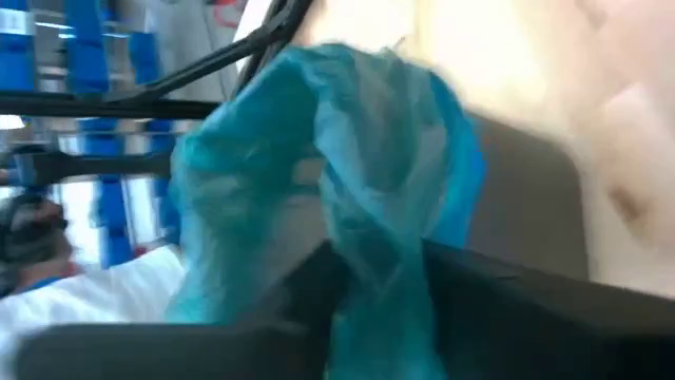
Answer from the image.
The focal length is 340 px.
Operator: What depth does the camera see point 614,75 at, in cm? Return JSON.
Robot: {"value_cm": 22.8}
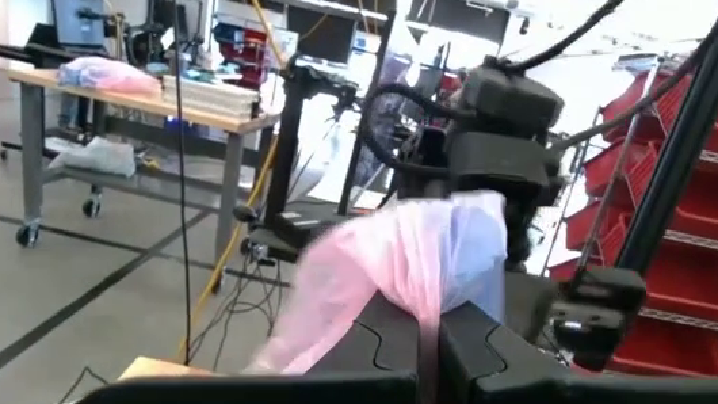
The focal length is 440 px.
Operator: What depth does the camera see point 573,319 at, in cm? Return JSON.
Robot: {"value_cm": 24.6}
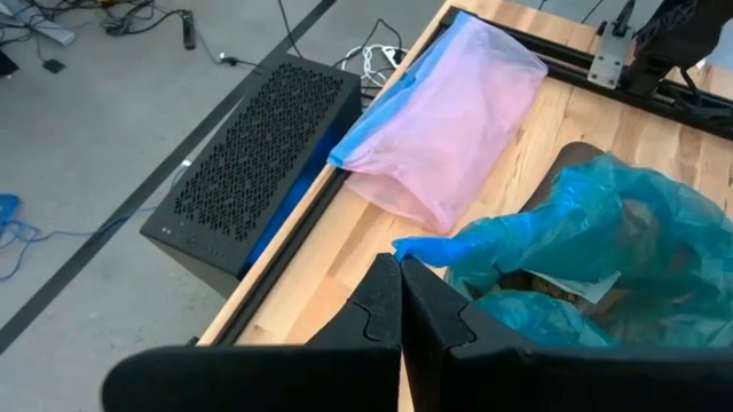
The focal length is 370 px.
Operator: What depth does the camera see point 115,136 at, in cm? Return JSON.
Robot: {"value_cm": 163.0}
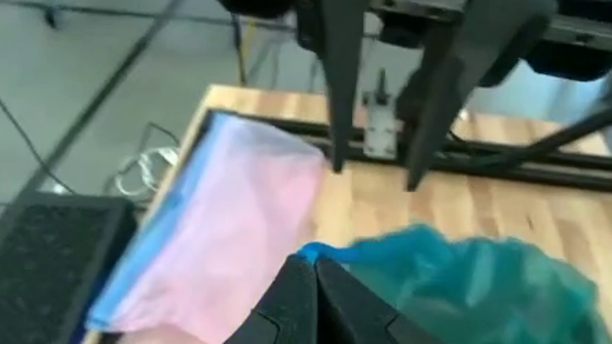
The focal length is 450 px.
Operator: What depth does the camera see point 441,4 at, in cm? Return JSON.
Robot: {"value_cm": 19.6}
